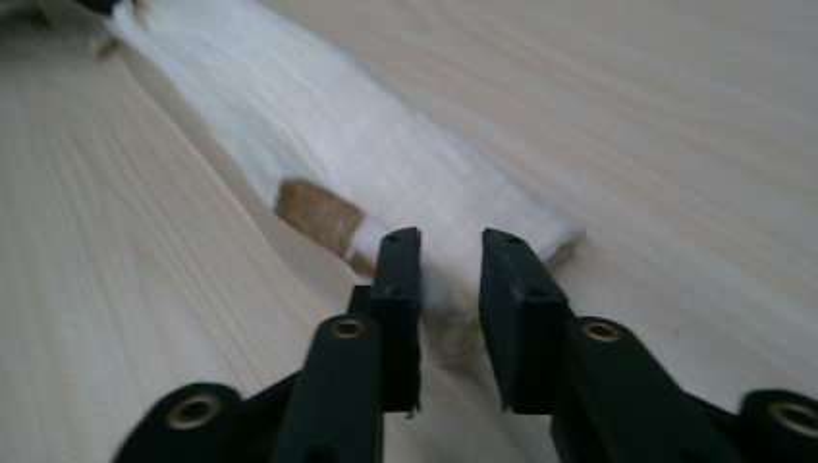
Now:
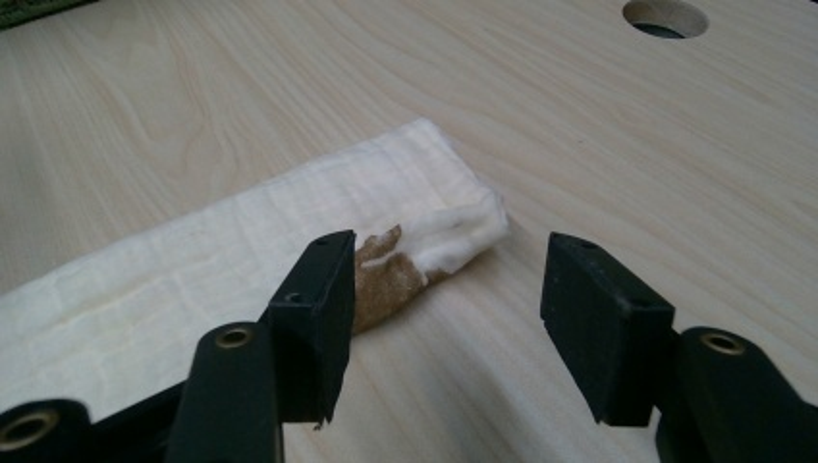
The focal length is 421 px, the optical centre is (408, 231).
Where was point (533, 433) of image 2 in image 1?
[605, 46]
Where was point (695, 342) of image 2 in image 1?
on the gripper
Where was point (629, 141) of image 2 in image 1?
out of view
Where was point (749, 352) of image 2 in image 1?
on the gripper
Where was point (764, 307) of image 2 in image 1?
out of view
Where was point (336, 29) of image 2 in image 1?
out of view
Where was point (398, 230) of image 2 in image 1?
moved
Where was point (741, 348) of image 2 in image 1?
on the gripper
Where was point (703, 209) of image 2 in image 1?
out of view
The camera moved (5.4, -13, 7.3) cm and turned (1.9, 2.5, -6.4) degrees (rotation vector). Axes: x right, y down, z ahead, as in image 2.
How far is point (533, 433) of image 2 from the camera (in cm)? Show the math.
In image 1: (605, 46)
Lens distortion: small
Without the rotation = (605, 46) rotated by (-1.9, -2.5, 6.4) degrees = (599, 87)
Parallax in y = 87 - 433 = -346 px
Pixels from centre = 87 - 231 = -144 px
Depth = (focal length * move down - pixels from centre * move ahead) / parallax = (421 * (-13) - (-144) * 7.3) / (-346) = (-5473 - (-1051.2)) / (-346) = -4421.8 / (-346) = 12.8 cm
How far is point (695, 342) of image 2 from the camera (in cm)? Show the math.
In image 1: it moves with the camera, so can't triangulate
Depth by eye ≈ 6.5 cm
